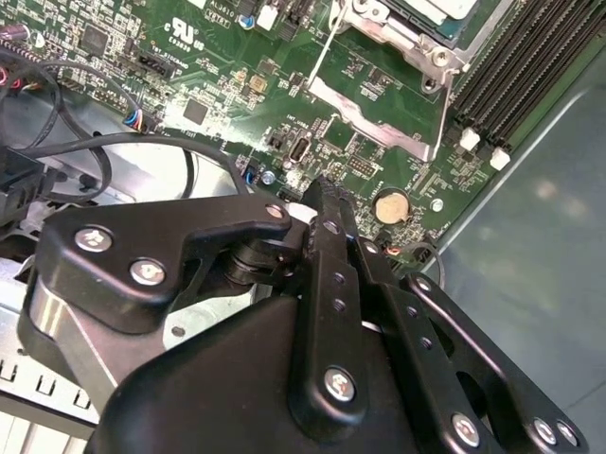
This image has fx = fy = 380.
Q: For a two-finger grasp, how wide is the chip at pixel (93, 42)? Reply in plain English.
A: Maybe 1.2 cm.
